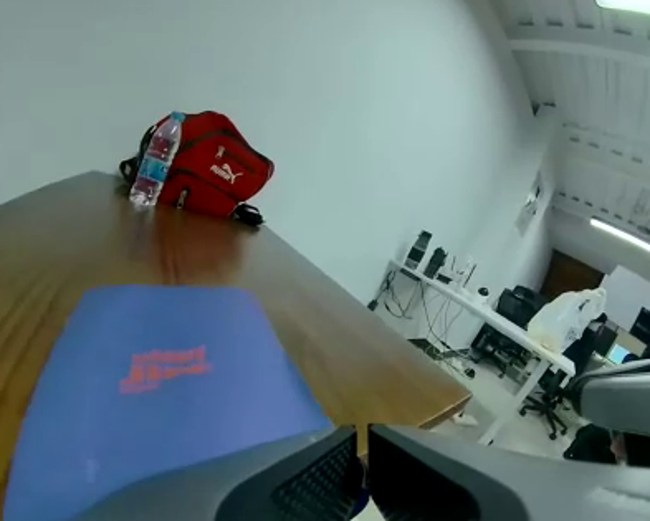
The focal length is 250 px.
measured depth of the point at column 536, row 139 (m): 1.87
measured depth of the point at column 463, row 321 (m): 2.31
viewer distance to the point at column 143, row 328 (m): 0.16
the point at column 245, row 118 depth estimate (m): 0.88
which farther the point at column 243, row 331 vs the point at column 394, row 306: point at column 394, row 306
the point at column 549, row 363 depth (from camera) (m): 0.83
